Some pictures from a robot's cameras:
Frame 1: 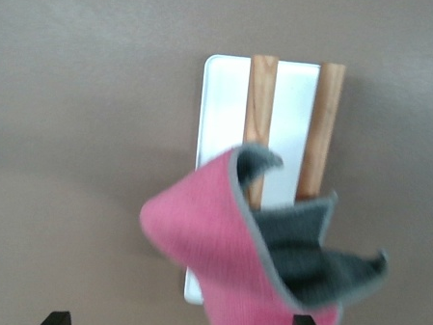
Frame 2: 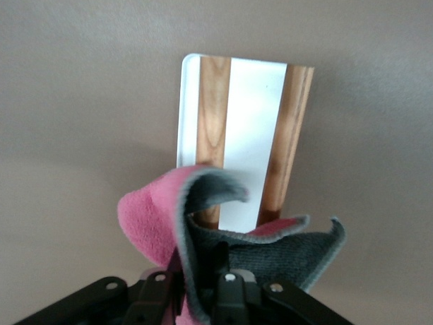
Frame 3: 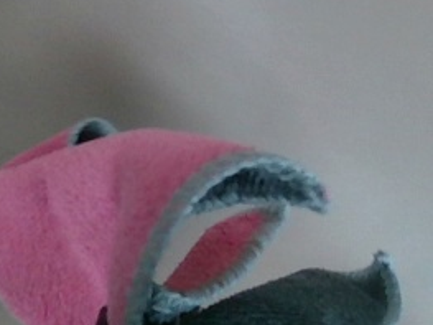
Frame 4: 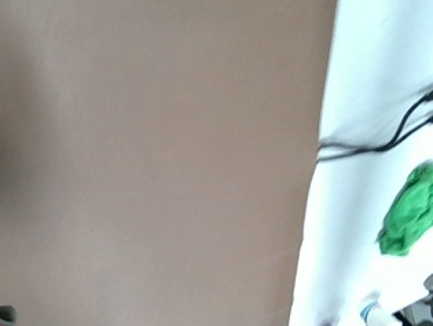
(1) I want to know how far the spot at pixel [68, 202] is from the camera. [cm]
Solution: approximately 57.0cm
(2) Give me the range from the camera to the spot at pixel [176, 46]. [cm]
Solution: approximately 52.7cm
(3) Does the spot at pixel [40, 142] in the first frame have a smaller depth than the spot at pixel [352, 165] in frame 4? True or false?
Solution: true
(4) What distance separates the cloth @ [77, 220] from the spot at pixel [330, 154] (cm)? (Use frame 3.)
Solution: approximately 44.0cm
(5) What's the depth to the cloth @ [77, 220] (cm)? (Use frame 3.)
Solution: approximately 17.4cm
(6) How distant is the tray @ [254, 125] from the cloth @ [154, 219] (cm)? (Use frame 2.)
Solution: approximately 9.4cm
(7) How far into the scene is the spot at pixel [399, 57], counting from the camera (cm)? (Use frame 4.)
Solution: approximately 71.2cm
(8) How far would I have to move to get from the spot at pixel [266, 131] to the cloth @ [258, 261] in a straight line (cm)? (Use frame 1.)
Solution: approximately 7.4cm
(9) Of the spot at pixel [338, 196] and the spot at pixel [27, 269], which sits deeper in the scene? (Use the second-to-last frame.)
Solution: the spot at pixel [338, 196]
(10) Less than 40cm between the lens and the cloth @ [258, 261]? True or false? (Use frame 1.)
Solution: true
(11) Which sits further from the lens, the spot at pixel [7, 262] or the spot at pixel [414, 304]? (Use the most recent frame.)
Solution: the spot at pixel [414, 304]
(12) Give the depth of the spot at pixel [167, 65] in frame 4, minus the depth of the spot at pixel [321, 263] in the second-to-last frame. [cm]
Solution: -12.9cm
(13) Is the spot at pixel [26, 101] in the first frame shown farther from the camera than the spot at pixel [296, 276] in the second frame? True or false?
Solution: true
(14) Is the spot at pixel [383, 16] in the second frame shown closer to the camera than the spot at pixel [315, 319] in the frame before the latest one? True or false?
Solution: false
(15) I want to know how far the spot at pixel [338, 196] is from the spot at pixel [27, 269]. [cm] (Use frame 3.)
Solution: approximately 47.4cm
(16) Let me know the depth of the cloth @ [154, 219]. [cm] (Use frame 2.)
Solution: approximately 16.7cm
